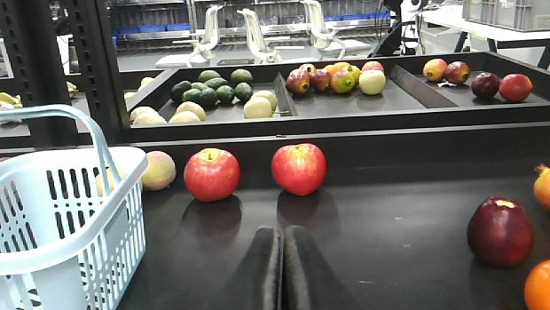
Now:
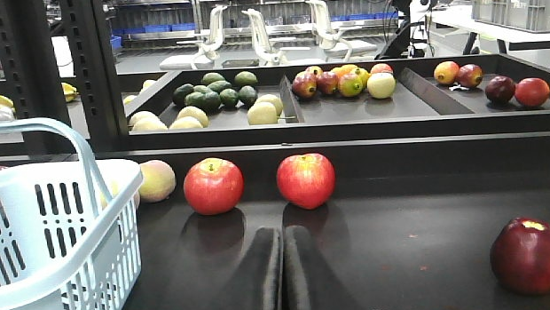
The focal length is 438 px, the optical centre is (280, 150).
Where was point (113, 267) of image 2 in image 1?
[122, 244]
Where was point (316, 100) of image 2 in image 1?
[309, 96]
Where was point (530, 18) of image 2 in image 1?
[517, 17]
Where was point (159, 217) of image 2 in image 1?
[161, 203]
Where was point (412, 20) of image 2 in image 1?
[404, 20]
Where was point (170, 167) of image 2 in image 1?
[171, 157]
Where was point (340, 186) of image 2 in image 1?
[331, 174]
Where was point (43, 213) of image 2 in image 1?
[54, 197]
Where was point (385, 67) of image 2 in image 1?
[376, 65]
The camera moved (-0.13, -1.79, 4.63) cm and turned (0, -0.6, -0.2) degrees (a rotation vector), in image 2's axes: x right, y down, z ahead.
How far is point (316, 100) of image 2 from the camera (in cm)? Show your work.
Same point in image 1: (309, 96)
Lens distortion: small
Corrected for the turn = (309, 96) rotated by (0, 0.6, 0.2) degrees = (314, 96)
Shift in y = 96 - 100 = -4 px, too small to triangulate
Depth: about 136.5 cm
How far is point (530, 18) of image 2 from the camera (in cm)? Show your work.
Same point in image 1: (517, 17)
Lens distortion: small
Corrected for the turn = (517, 17) rotated by (0, 0.6, 0.2) degrees = (523, 17)
Shift in x = 523 - 530 = -7 px, too small to triangulate
Depth: about 195.6 cm
